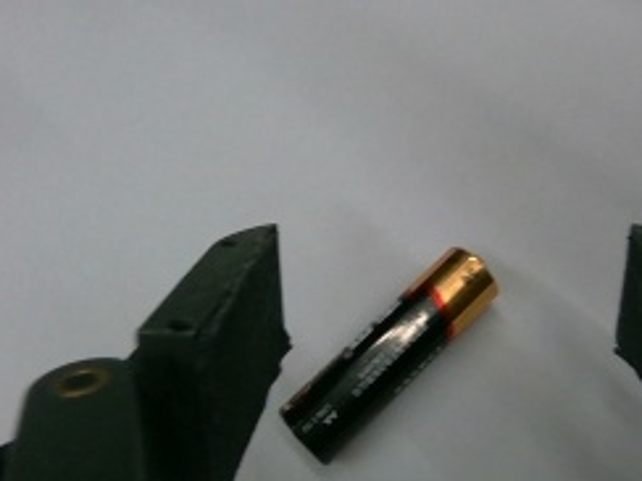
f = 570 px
Query: Guess how far the black AA battery @ <393, 353> is from the lens. (Unit: centimeters)
Result: Looks like 10.9 cm.
Query: If I drew a straight line from the black AA battery @ <393, 353> to the point at <543, 195>, how long would it be? (Unit: centimeters)
Result: About 5.6 cm.
Query: Give me the depth of the point at <506, 366>. (Unit: centimeters)
Result: It's 11.5 cm away.
Query: Camera-to-point at <259, 461> range? (Unit: centimeters)
Result: Maybe 11.7 cm.
Query: Compare the point at <545, 119> with the point at <403, 361>: which one is closer to the camera?
Result: The point at <403, 361>.
Query: How far does the point at <6, 303> lie from the point of view of this shot? (Unit: centimeters)
Result: Around 14.8 cm.
